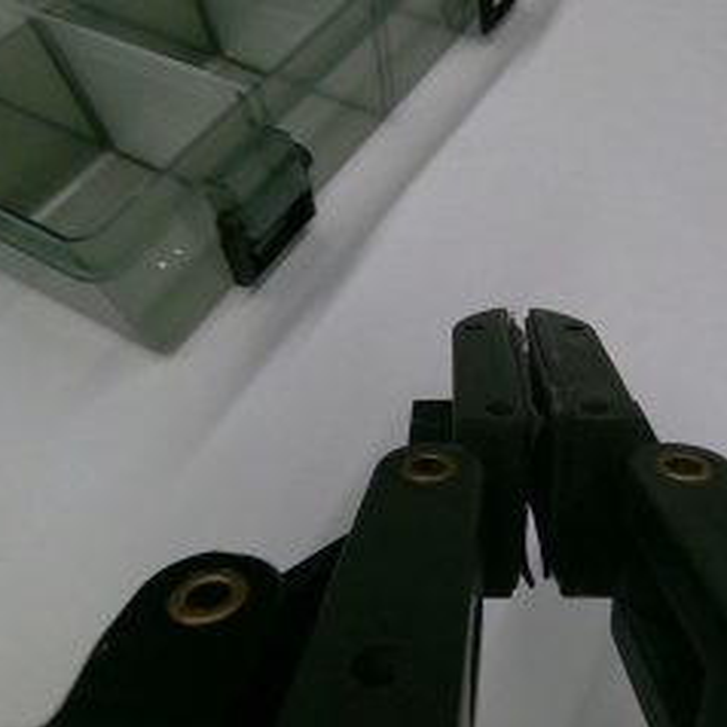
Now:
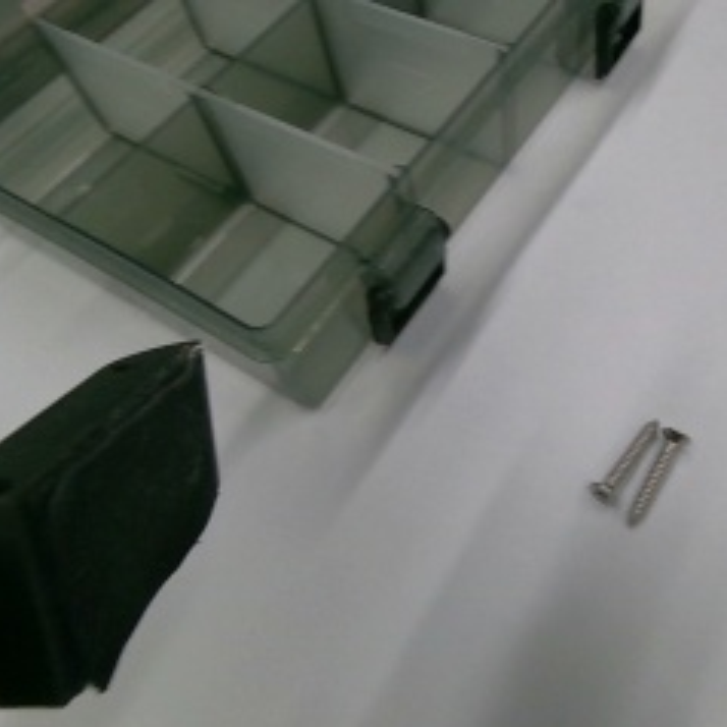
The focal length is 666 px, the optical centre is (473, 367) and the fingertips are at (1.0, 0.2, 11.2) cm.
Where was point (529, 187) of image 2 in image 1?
[412, 137]
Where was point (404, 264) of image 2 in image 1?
[259, 188]
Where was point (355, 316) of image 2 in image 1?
[209, 248]
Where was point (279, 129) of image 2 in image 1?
[121, 49]
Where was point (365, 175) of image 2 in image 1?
[214, 95]
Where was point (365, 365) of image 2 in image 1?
[227, 309]
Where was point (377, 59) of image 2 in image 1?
[248, 4]
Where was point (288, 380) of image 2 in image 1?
[139, 322]
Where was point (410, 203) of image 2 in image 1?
[266, 126]
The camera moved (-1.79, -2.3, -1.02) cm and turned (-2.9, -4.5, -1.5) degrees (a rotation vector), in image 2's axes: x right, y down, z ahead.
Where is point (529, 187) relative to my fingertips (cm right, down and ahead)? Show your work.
Match in image 1: (412, 137)
Lens distortion: small
Corrected for the turn = (412, 137) rotated by (2.9, 4.5, 1.5) degrees = (470, 99)
Parallax in y = 99 - 187 = -88 px
Pixels from centre = 99 - 367 = -268 px
Depth = (focal length * move down - pixels from centre * move ahead) / parallax = (666 * (-2.3) - (-268) * (-1.02)) / (-88) = (-1531.8 - 273.36) / (-88) = -1805.16 / (-88) = 20.5 cm
Right of the camera = (x - centre x) * depth / focal length = (529 - 473) * 20.5 / 666 = 1.7 cm
Down from the camera = (y - centre y) * depth / focal length = (187 - 367) * 20.5 / 666 = -5.5 cm
From the fingertips = (right, down, depth) - fingertips = (1.7, -5.5, 20.5) - (1.0, 0.2, 11.2) = (0.7, -5.7, 9.3) cm
Between the fingers? no
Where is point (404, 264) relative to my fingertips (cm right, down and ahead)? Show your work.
Match in image 1: (259, 188)
Lens distortion: small
Corrected for the turn = (259, 188) rotated by (2.9, 4.5, 1.5) degrees = (318, 151)
Parallax in y = 151 - 264 = -113 px
Pixels from centre = 151 - 367 = -216 px
Depth = (focal length * move down - pixels from centre * move ahead) / parallax = (666 * (-2.3) - (-216) * (-1.02)) / (-113) = (-1531.8 - 220.32) / (-113) = -1752.12 / (-113) = 15.5 cm
Right of the camera = (x - centre x) * depth / focal length = (404 - 473) * 15.5 / 666 = -1.6 cm
Down from the camera = (y - centre y) * depth / focal length = (264 - 367) * 15.5 / 666 = -2.4 cm
From the fingertips = (right, down, depth) - fingertips = (-1.6, -2.4, 15.5) - (1.0, 0.2, 11.2) = (-2.6, -2.6, 4.3) cm
Between the fingers? no
